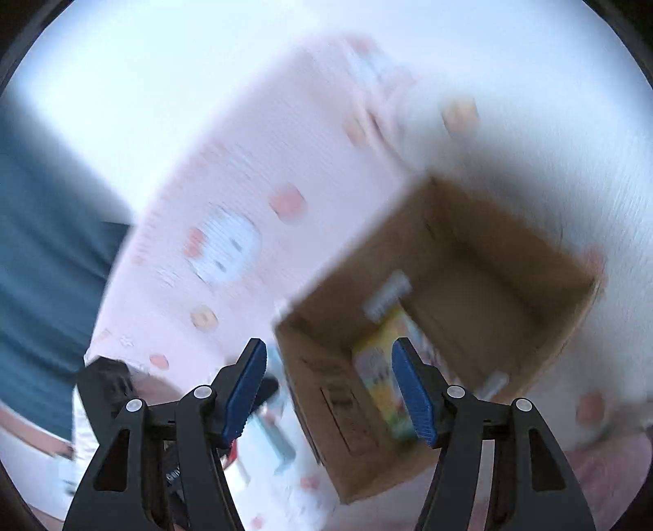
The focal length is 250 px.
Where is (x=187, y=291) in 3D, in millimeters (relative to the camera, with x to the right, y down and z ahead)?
(-344, 43, 553)

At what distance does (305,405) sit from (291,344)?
96 millimetres

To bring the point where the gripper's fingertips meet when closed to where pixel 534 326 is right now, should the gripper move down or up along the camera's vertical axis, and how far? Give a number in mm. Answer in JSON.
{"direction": "down", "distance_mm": 44}

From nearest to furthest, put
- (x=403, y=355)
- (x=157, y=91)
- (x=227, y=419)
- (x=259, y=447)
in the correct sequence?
(x=227, y=419)
(x=403, y=355)
(x=157, y=91)
(x=259, y=447)

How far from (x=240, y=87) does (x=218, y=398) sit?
0.46 m

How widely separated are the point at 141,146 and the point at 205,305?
0.42m

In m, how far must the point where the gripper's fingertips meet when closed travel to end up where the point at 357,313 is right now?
0.27

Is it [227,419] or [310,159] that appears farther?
[310,159]

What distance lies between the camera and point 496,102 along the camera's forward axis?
0.664 feet

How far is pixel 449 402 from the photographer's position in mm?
67

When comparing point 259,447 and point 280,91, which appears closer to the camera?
point 280,91

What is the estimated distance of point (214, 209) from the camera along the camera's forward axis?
46.6cm

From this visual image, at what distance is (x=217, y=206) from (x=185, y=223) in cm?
8.6

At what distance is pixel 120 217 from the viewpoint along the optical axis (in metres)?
0.45

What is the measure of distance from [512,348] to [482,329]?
0.06m

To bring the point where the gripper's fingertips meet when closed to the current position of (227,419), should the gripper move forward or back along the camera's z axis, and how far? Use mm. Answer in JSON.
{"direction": "back", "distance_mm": 64}

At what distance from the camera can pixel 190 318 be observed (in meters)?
0.59

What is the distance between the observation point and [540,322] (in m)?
0.28

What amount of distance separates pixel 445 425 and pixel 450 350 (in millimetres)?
331

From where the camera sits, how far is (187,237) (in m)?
0.49

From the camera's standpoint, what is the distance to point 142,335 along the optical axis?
0.57m

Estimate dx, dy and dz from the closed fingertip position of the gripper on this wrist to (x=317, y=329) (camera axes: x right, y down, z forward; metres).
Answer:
(-0.015, 0.047, 0.250)

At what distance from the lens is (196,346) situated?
63.3 centimetres

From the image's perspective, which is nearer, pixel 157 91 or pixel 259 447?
pixel 157 91

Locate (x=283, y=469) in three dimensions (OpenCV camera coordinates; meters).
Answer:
(-0.095, 0.432, 0.428)

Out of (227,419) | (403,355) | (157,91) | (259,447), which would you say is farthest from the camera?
(259,447)

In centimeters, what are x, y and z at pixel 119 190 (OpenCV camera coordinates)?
(-48.2, -19.5, 41.1)
